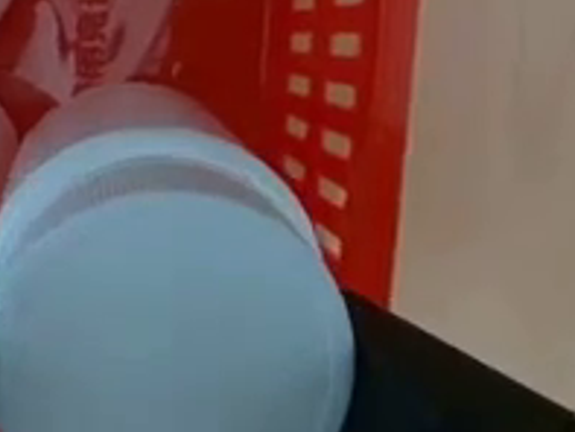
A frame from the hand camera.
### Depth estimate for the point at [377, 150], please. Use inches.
5.1

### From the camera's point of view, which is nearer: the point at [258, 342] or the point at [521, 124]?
point at [258, 342]

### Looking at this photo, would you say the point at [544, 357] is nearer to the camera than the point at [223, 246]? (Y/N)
N

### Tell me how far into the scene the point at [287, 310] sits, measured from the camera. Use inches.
3.6

